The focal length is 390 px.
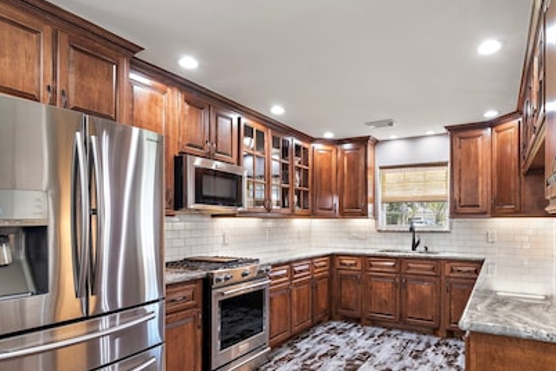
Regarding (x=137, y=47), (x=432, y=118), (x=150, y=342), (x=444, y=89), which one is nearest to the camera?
(x=150, y=342)

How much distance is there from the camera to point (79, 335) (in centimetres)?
173

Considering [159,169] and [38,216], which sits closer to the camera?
[38,216]

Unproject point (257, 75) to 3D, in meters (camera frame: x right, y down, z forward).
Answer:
(-0.14, -0.83, 3.05)

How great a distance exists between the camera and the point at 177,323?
262 centimetres

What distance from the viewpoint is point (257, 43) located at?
2.51 meters

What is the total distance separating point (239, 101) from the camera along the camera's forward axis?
3.71m

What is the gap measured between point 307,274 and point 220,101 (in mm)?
2097

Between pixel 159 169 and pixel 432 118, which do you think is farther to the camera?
pixel 432 118

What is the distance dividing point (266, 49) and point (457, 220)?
3435mm

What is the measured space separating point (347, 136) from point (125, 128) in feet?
11.8

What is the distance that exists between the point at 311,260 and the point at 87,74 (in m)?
3.00

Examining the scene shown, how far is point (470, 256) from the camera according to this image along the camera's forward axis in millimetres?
4146

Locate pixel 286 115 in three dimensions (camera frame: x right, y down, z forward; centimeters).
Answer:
(11, -73, 418)

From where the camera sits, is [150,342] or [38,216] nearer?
[38,216]

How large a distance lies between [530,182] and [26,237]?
4139 mm

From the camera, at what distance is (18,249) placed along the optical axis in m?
1.66

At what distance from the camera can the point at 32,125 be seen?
5.46 feet

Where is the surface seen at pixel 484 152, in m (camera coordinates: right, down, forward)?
(2.33, -0.36, 4.31)

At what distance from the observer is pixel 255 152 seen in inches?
160

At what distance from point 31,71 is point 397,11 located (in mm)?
1878

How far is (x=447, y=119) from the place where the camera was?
13.9 ft

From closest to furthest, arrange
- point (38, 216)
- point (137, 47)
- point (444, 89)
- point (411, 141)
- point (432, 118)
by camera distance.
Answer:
point (38, 216) < point (137, 47) < point (444, 89) < point (432, 118) < point (411, 141)
